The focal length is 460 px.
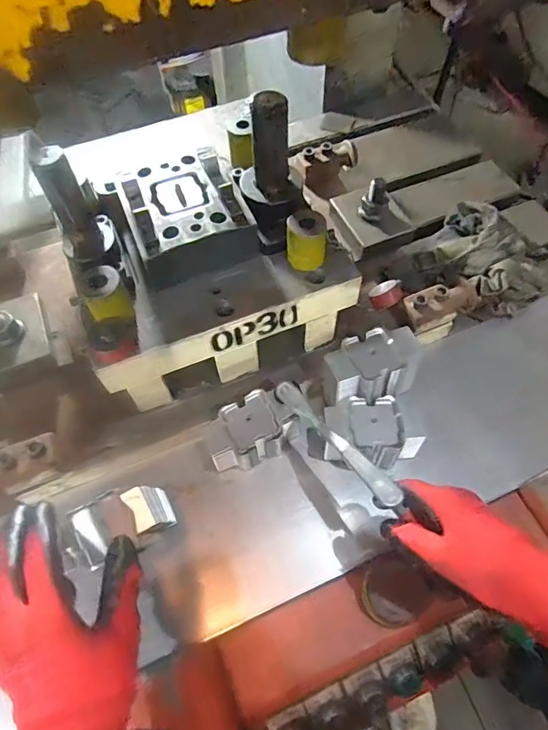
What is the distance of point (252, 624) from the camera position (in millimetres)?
459

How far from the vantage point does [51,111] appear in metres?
2.200

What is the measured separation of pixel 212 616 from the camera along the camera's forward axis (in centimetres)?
45.8

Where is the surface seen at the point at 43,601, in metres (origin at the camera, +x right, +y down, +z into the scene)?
(-0.148, 0.152, 0.298)

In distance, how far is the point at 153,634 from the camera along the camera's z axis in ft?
1.474

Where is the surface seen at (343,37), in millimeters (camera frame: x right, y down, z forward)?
(116, -549, 779)

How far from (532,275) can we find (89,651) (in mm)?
639

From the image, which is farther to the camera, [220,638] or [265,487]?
[265,487]

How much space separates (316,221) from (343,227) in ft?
0.575

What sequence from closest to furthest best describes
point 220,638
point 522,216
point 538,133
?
point 220,638, point 522,216, point 538,133

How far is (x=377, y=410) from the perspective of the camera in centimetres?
49.5

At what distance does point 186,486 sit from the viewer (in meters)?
0.524

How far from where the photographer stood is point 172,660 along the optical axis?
0.428 m

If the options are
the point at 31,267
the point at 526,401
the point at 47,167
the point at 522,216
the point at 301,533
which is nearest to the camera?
the point at 47,167

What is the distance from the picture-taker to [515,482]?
1.705 feet

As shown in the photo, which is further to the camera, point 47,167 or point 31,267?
point 31,267

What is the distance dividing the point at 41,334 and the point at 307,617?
0.433 metres

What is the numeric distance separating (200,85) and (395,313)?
147.5 centimetres

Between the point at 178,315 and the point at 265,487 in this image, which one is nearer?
the point at 178,315

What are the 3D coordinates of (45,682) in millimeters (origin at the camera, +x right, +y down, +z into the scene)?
(-137, 190, 278)

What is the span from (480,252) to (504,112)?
214.5cm

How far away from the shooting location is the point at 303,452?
0.536 metres

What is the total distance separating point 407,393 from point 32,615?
0.435 metres
